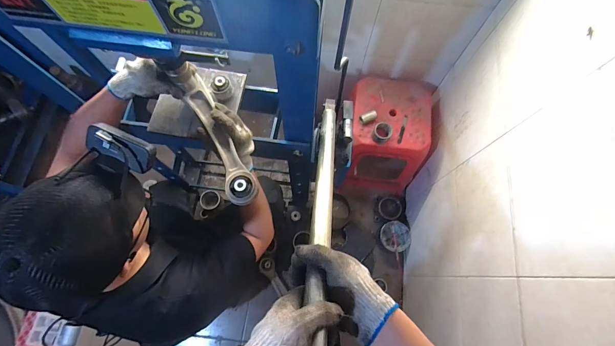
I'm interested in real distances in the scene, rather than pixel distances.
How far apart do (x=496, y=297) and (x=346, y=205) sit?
69.8cm

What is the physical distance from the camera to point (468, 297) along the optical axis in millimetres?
756

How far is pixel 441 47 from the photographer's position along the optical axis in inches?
37.90

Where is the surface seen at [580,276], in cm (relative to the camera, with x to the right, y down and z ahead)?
(42.5, 16.1, 46.8)

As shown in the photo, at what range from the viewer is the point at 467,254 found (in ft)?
2.600

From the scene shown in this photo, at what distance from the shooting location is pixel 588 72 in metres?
0.497

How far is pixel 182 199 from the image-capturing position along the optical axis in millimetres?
1176

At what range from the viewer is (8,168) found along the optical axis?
1211 mm

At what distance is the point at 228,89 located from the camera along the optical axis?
715 millimetres

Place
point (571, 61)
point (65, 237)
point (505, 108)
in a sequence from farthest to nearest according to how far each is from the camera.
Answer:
point (505, 108)
point (571, 61)
point (65, 237)

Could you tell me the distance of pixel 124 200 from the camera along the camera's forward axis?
0.460m

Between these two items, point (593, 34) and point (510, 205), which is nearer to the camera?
point (593, 34)

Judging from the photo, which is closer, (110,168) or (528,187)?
(110,168)

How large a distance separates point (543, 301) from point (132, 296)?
729mm

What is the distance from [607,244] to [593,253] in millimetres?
28

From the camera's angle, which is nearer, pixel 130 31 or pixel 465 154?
pixel 130 31

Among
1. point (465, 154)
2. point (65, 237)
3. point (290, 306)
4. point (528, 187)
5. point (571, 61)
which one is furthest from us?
point (465, 154)

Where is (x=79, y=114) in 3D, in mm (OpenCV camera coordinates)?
(-492, -127, 666)

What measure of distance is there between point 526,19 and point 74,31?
2.823ft

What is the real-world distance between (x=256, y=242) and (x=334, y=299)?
40.8 centimetres

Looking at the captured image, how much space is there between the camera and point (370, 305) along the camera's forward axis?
1.210 feet

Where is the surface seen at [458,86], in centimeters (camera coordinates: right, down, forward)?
(47.8, -27.3, 95.3)

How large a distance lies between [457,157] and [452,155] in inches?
1.26
